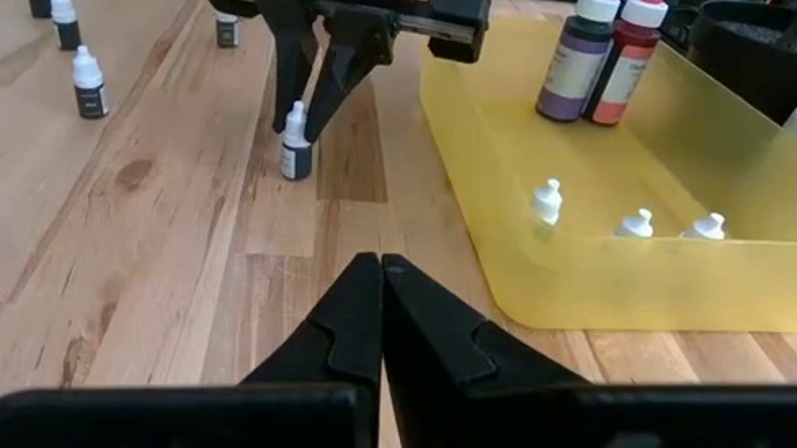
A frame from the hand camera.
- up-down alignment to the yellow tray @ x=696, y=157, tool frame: 6 cm down.
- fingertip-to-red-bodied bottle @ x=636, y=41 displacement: 22 cm to the right, then 2 cm up, then 31 cm forward.
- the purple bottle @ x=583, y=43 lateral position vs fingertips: 18 cm to the right.
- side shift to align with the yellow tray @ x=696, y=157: 25 cm to the right.
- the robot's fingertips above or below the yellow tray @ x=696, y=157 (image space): Below.
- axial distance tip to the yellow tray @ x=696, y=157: 25 cm.
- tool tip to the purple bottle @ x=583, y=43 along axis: 31 cm.
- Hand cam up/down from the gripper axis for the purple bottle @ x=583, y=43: Up.
